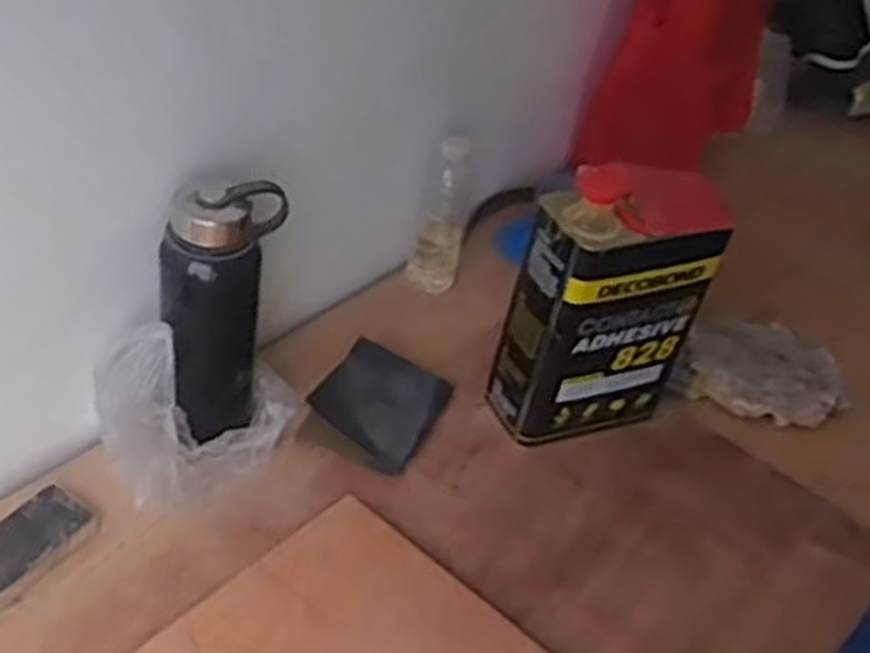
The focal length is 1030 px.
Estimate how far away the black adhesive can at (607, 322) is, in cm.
96.4
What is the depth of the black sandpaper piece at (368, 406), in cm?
102.2
